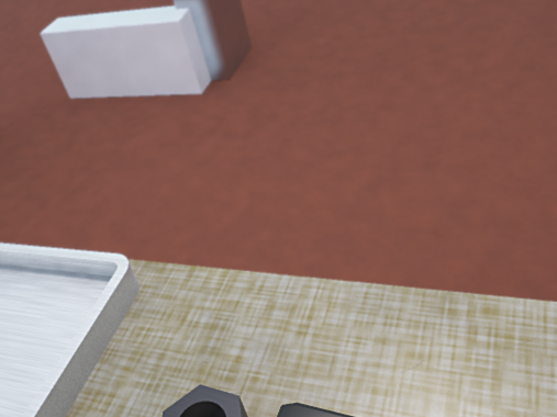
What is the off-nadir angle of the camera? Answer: 51 deg
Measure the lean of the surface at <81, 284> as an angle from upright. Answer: 90 deg
